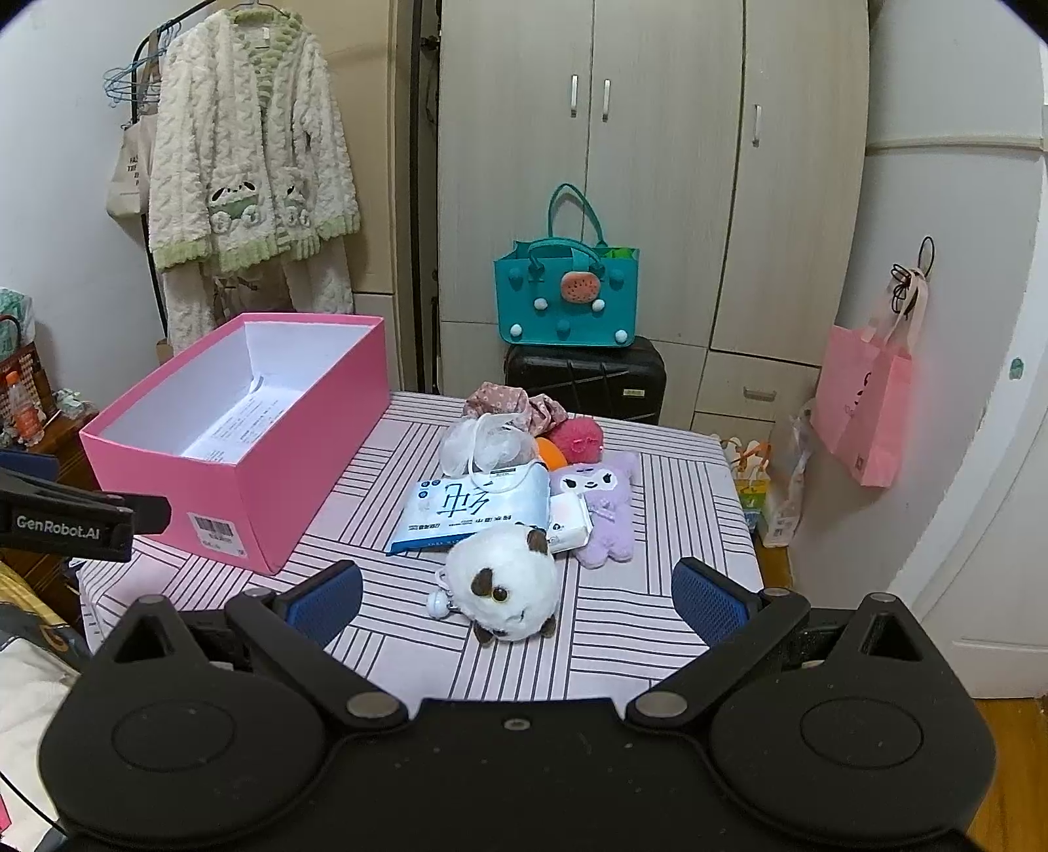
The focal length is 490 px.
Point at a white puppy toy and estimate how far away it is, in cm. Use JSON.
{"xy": [504, 582], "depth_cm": 27.2}
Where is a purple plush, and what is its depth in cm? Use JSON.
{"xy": [603, 512], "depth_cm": 37.5}
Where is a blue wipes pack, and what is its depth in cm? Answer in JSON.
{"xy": [472, 512], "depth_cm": 36.7}
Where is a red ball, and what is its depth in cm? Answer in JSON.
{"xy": [577, 439], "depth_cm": 45.7}
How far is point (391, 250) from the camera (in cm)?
123.1
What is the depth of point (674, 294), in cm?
109.0
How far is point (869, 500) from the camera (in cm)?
81.4
